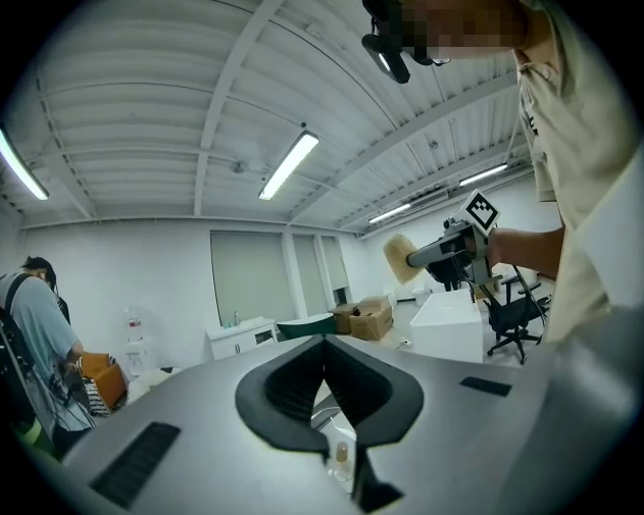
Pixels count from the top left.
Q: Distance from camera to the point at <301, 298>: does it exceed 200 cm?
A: yes
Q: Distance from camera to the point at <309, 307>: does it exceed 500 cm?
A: no
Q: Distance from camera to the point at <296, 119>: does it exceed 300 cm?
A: no
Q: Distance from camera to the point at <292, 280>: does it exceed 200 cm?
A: yes
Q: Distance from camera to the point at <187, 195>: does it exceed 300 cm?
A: no
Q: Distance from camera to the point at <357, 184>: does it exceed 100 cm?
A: yes
